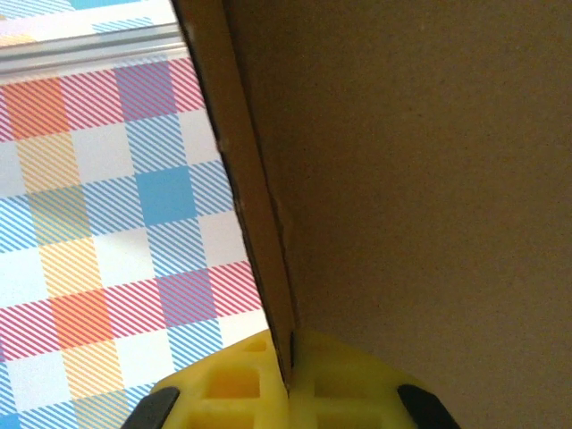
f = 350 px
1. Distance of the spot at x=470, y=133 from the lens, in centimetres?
8.5 centimetres
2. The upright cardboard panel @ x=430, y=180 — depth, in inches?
3.5 inches
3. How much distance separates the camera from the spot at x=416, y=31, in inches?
2.9 inches
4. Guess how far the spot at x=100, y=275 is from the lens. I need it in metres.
0.577 metres
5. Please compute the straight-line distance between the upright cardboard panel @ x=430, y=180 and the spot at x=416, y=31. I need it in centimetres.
3.4 centimetres
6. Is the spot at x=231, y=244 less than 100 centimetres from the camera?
yes
